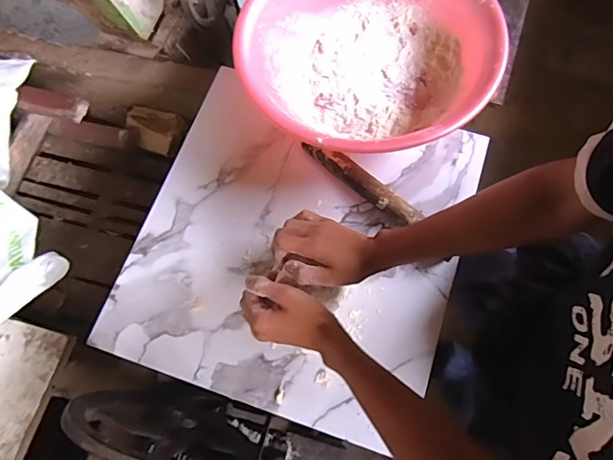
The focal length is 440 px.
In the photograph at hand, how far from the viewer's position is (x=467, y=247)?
482 mm

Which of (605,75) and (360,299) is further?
(605,75)

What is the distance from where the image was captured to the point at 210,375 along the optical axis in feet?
2.294

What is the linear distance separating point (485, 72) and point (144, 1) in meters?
0.796

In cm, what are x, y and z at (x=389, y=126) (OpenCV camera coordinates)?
(14.1, -17.5, 71.0)

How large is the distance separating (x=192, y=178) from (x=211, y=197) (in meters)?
0.048

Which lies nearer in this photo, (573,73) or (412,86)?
(412,86)

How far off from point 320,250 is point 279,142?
274 mm

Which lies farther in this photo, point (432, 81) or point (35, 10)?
point (35, 10)

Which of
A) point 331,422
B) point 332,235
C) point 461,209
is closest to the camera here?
point 461,209

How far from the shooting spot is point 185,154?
765 millimetres

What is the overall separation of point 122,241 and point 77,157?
0.276 m

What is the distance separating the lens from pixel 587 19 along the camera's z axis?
149.7 cm

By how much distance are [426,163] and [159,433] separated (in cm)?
54.0

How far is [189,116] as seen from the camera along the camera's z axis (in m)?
1.227

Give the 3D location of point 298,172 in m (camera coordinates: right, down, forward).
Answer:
(-0.009, -0.099, 0.733)

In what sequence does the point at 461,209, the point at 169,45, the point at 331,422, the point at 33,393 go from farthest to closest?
1. the point at 169,45
2. the point at 33,393
3. the point at 331,422
4. the point at 461,209

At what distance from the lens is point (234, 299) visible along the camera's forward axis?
709 millimetres

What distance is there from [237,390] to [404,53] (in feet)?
1.997

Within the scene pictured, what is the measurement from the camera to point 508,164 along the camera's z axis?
1.604 metres

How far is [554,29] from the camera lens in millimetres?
1524

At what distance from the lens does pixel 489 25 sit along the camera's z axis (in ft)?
2.077

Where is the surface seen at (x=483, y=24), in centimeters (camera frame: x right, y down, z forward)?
(28.9, -33.6, 64.6)
